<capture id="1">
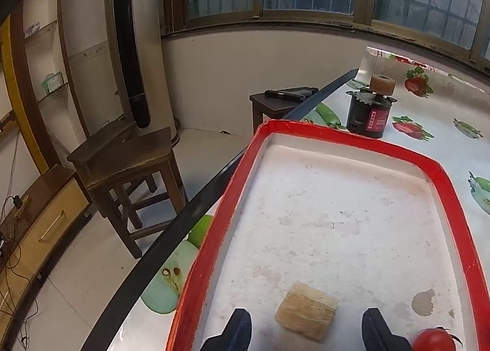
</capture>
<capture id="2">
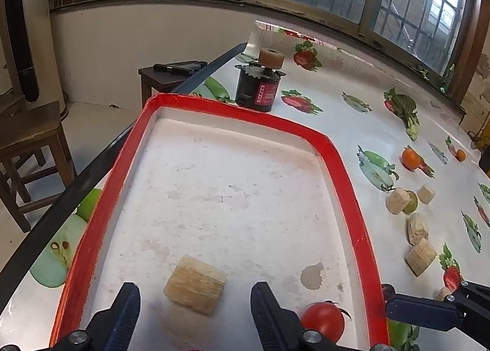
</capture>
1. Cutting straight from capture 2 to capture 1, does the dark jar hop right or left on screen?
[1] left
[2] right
[2] right
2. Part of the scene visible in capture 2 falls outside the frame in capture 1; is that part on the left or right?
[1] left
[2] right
[2] right
